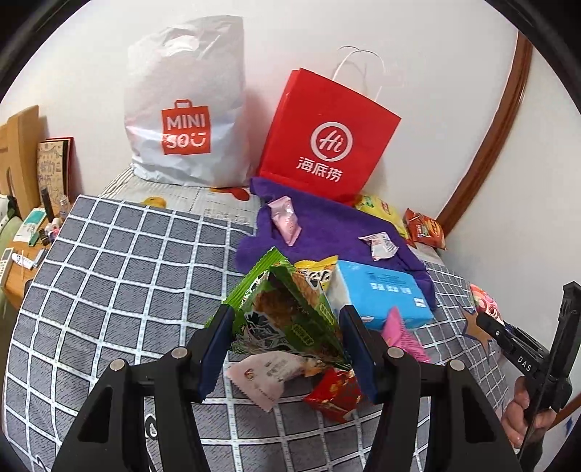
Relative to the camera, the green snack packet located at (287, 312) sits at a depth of 0.10 m.
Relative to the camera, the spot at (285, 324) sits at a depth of 0.10 m.
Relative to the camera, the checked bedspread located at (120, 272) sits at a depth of 0.21 m.
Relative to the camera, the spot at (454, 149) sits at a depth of 0.53 m.
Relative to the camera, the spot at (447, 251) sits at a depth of 0.70 m.
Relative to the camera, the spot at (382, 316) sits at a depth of 0.23 m.
